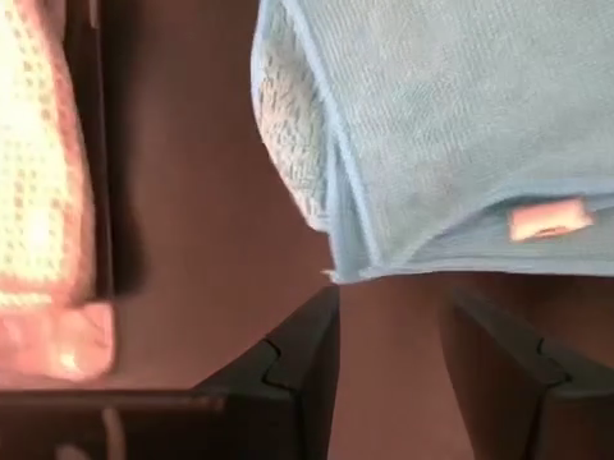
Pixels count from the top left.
Could the gripper sweep through the whole left half of the photo and hit the part of the cloth seen at x=15, y=191?
[1] no [2] yes
=> 2
Which side of centre would the cloth seen at x=15, y=191 appear on in a copy of this photo wrongly mirrored left-to-right twice, left or right?
[1] left [2] right
=> 1
